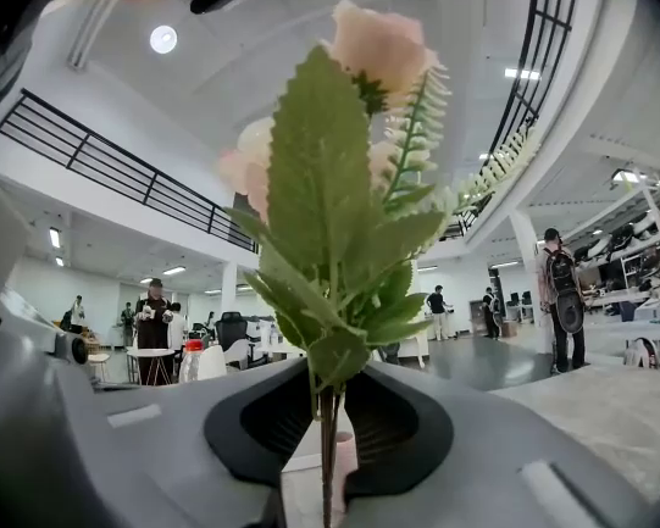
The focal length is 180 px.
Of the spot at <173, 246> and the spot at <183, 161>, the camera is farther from the spot at <183, 161>.
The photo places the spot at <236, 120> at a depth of thirteen feet.
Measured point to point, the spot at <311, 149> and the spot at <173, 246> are fifteen feet apart.
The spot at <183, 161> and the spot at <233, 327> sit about sixteen feet from each other.
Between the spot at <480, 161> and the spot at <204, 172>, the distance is twenty-eight feet.
